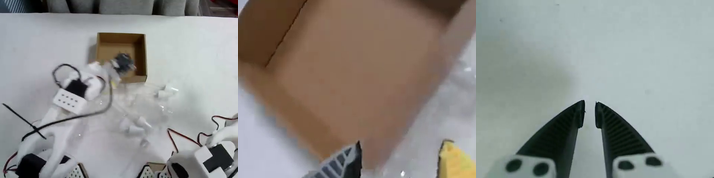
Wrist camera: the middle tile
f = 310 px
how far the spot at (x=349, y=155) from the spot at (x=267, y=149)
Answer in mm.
Close to 170 mm.
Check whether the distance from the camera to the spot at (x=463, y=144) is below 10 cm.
No
